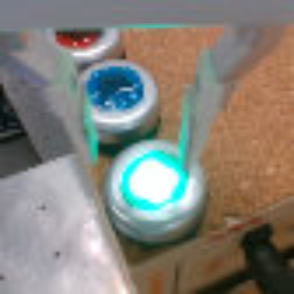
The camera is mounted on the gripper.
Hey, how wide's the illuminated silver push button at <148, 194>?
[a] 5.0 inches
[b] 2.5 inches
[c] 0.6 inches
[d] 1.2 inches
b
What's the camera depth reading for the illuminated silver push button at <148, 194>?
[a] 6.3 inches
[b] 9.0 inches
b
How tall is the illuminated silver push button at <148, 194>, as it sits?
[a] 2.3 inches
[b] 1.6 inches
b
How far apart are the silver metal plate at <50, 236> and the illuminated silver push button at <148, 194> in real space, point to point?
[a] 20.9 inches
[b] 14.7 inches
a
